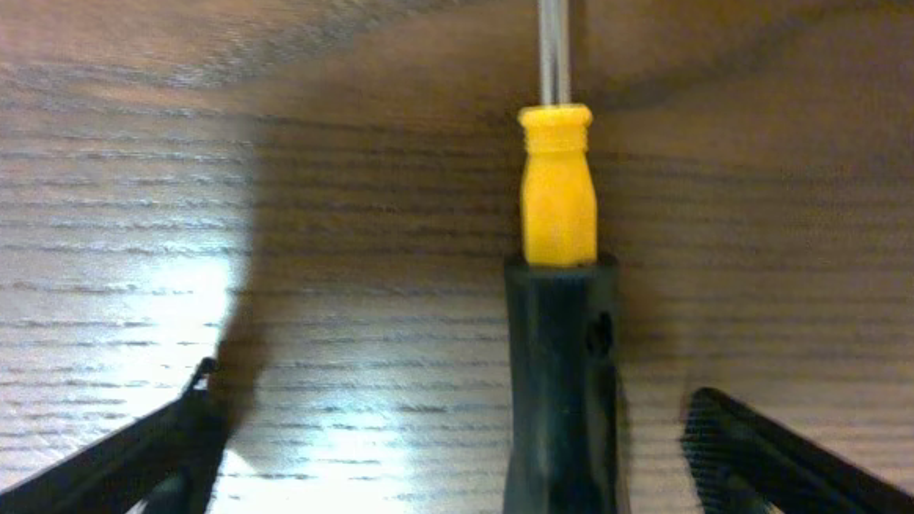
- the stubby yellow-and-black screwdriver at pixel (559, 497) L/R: Right
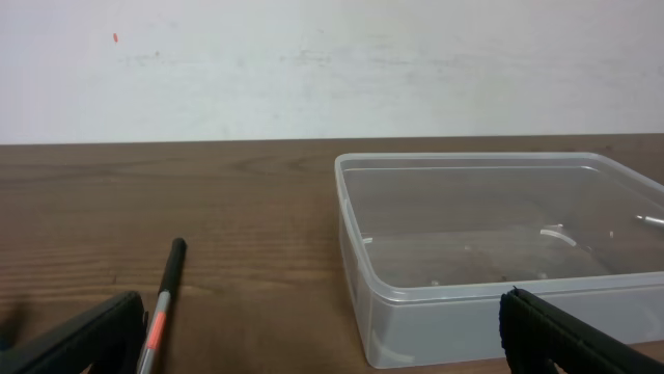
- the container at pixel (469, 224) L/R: Right
